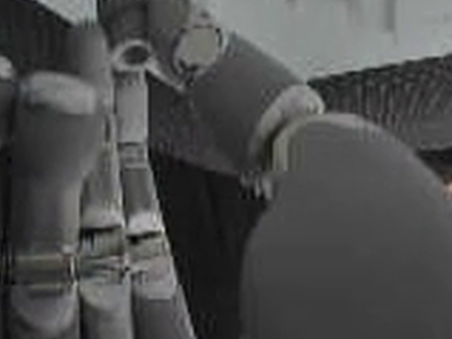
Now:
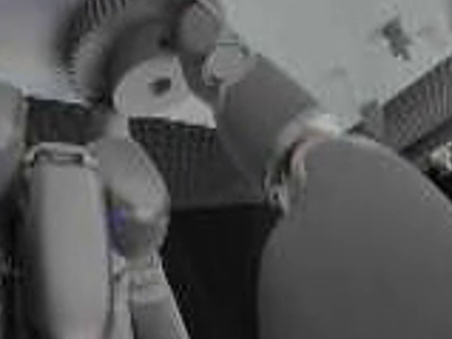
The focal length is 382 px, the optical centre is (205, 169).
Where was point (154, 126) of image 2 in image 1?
out of view
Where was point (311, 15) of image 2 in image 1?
out of view
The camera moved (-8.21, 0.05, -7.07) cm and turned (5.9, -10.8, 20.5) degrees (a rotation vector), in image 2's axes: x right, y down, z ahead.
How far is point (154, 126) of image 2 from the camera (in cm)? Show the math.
In image 1: out of view, so can't triangulate
Depth ≈ 21.7 cm
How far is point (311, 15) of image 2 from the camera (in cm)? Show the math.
In image 1: out of view, so can't triangulate
Depth ≈ 17.6 cm
